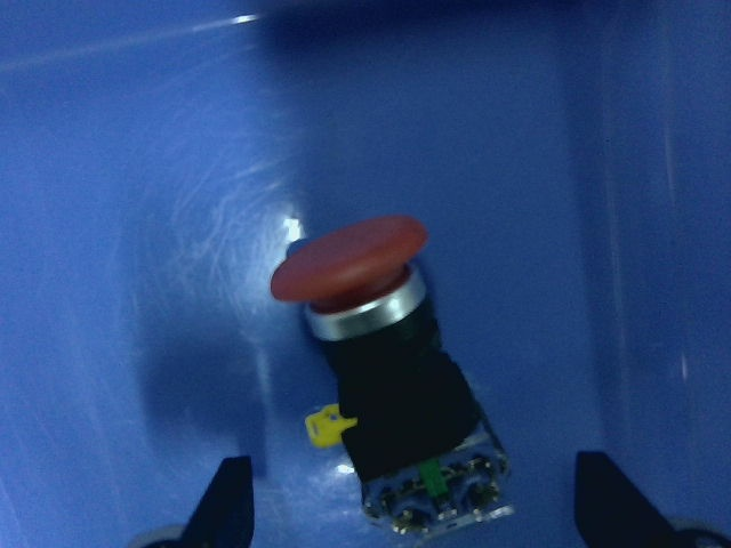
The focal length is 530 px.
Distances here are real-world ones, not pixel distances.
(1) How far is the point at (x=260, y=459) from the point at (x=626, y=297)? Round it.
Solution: The point at (x=260, y=459) and the point at (x=626, y=297) are 12 centimeters apart.
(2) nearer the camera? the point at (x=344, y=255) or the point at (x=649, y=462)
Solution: Out of the point at (x=344, y=255) and the point at (x=649, y=462), closest to the camera is the point at (x=344, y=255).
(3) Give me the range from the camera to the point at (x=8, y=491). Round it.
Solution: The distance between the lens and the point at (x=8, y=491) is 15 centimeters.
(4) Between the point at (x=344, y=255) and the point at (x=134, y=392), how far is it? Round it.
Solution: Between the point at (x=134, y=392) and the point at (x=344, y=255), the distance is 8 centimeters.
